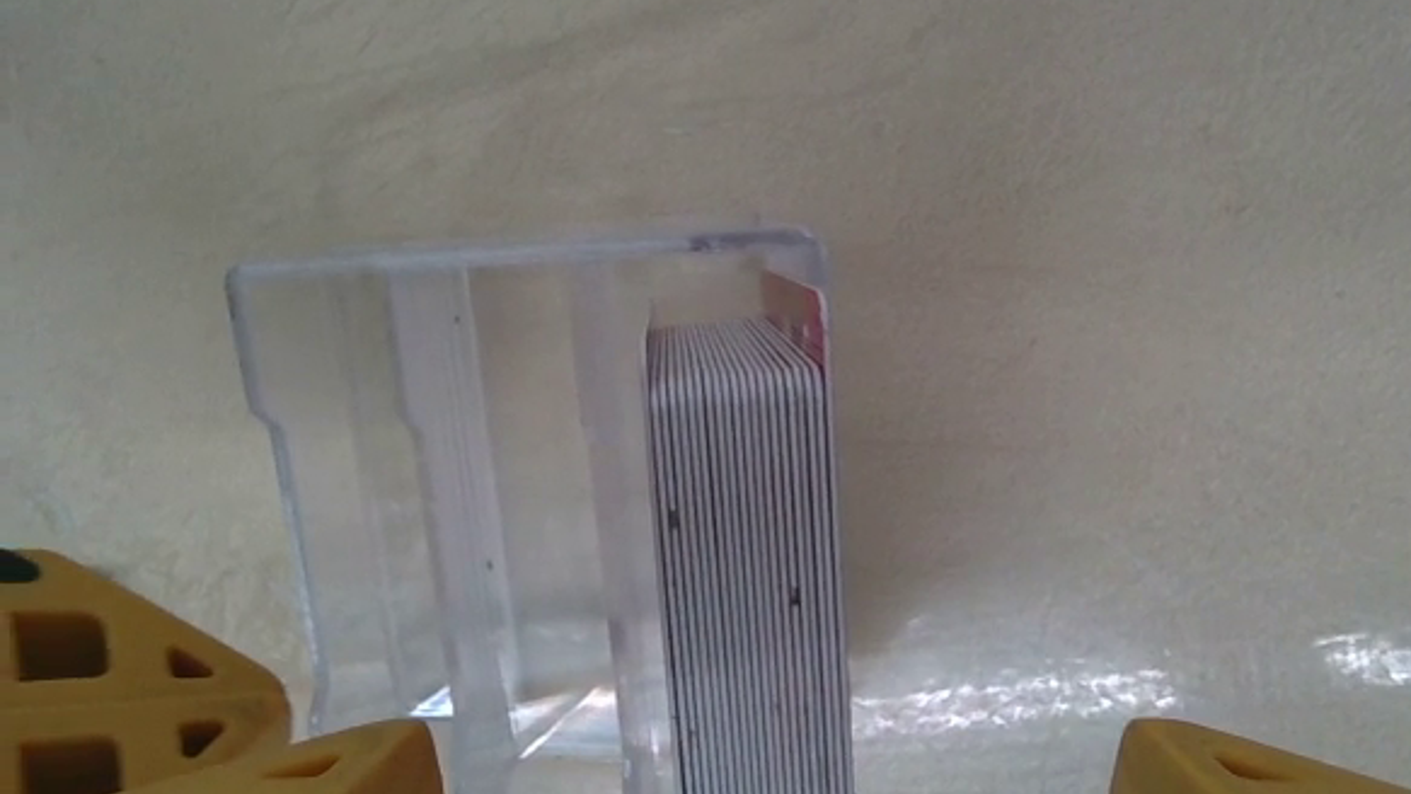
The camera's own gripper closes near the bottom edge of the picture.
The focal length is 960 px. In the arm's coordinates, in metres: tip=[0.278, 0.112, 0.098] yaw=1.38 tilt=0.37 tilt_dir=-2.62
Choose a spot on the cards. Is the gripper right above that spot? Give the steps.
Cards: pixel (753, 645)
Where the gripper would land: (792, 729)
Offset right in the image ≈ -0.004 m
Offset up in the image ≈ 0.009 m
Image right, in the arm's axes = (cos(yaw), sin(yaw)) = (cos(1.38), sin(1.38)) = (0.190, 0.982)
Image up, in the arm's axes = (-sin(yaw), cos(yaw)) = (-0.982, 0.190)
Move = offset right * image right + offset up * image up = -0.004 * (0.190, 0.982) + 0.009 * (-0.982, 0.190) = (-0.010, -0.002) m
New position = tip + move = (0.278, 0.112) + (-0.010, -0.002) = (0.268, 0.110) m
Distance to move = sqrt((-0.010)^2 + (-0.002)^2) = 0.010 m
Lined up (within 0.02 m)? 0.010 < 0.02, so yes
